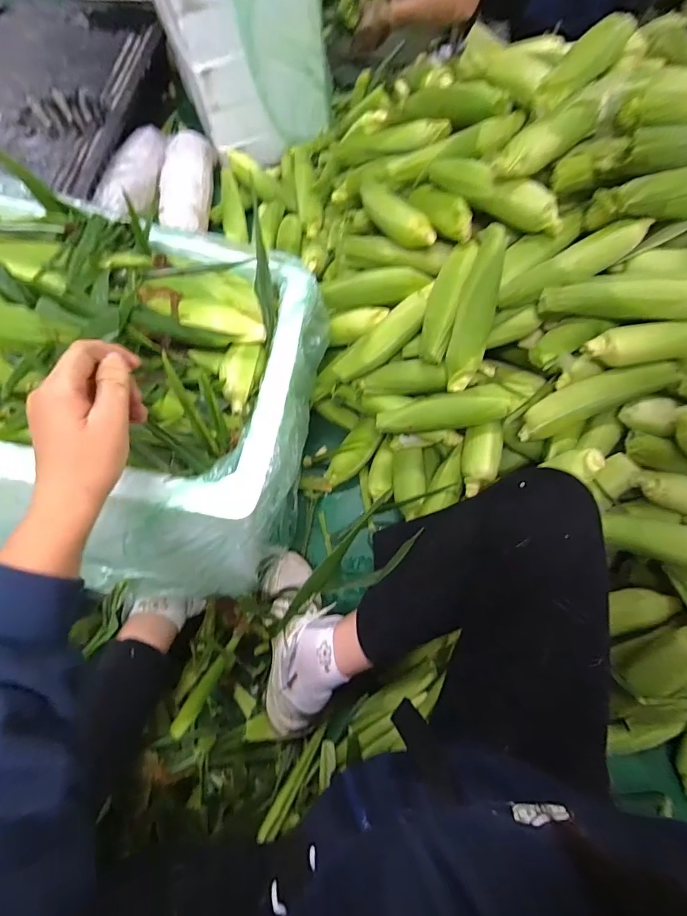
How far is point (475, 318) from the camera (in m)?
0.626
